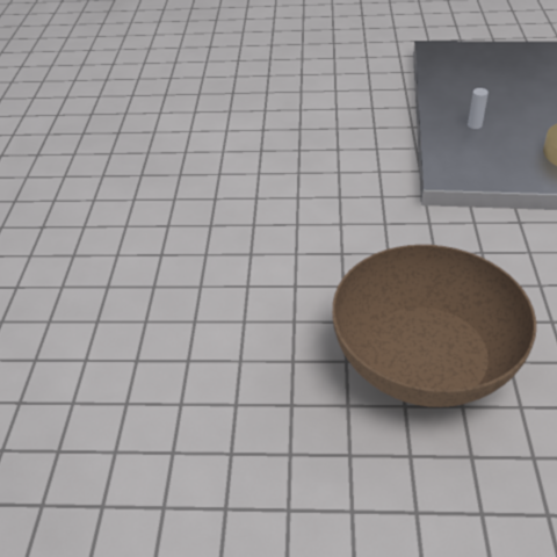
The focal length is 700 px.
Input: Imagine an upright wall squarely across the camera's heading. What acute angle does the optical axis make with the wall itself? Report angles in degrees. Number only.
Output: 46
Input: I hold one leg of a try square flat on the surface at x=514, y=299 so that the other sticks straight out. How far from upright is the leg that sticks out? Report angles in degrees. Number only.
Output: 77
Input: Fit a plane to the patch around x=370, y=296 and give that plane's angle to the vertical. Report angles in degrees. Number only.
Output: 35
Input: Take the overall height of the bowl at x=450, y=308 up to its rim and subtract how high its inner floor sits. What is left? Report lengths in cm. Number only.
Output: 3
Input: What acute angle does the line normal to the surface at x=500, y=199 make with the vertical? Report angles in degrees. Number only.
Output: 88
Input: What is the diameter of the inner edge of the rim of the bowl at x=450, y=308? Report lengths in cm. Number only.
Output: 9
